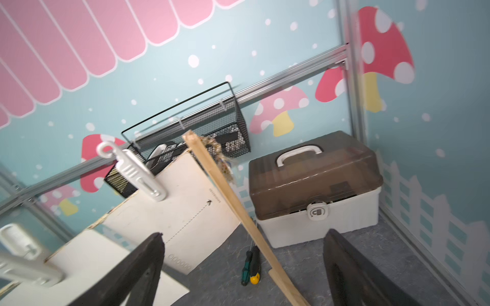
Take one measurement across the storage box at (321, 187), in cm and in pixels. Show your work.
Real size ≈ 31.9 cm
Edges: (254, 207), (378, 171)
Apparent size = √((378 - 254)² + (207 - 171)²) = 129 px
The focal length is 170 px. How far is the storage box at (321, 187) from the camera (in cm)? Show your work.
Distance from the camera = focal length · real size / apparent size = 170 · 31.9 / 129 = 42.0 cm
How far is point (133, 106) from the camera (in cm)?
55.4
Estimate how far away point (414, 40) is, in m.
0.278
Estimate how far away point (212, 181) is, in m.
0.219
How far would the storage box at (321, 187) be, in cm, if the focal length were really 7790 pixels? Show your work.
Distance from the camera = focal length · real size / apparent size = 7790 · 31.9 / 129 = 1926.4 cm
